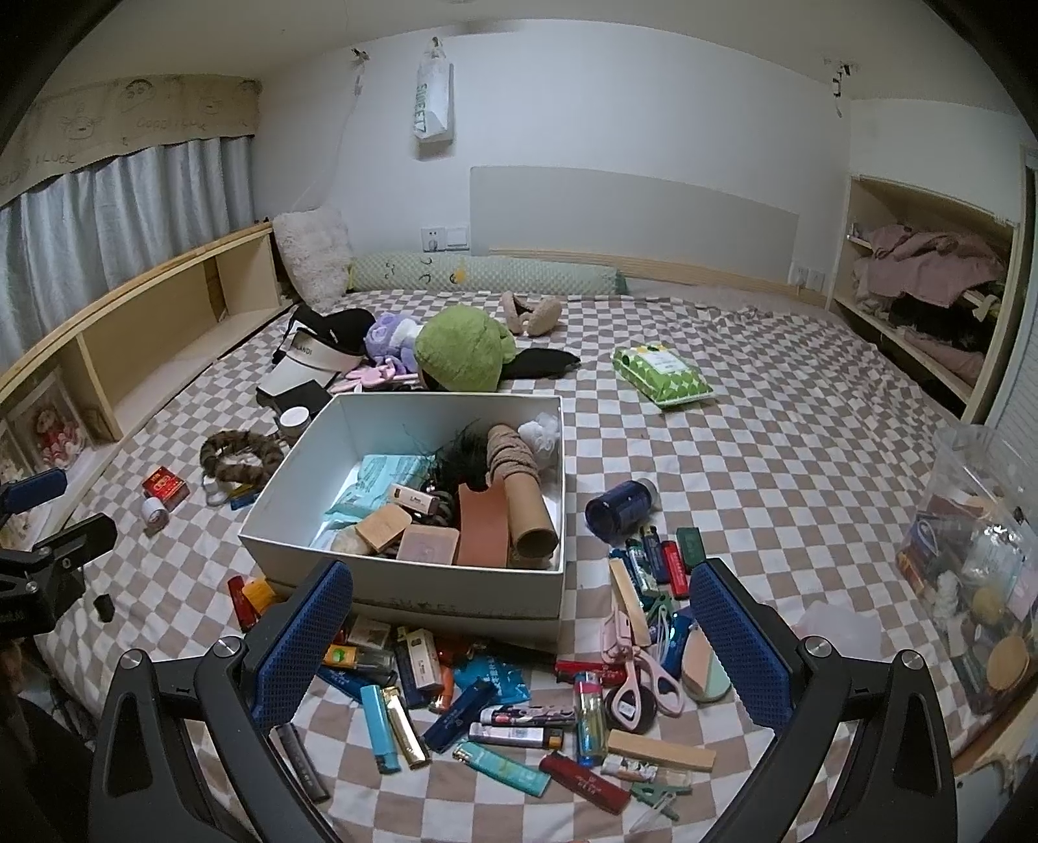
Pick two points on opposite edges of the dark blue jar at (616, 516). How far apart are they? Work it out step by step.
Physical span ~ 9.0 cm
Edges: (590, 531), (655, 496)
Span in pixels = sqrt((655 - 590)**2 + (531 - 496)**2) = 74 px
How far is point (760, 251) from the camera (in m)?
1.14
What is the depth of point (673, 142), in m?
0.95
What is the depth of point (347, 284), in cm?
117.5
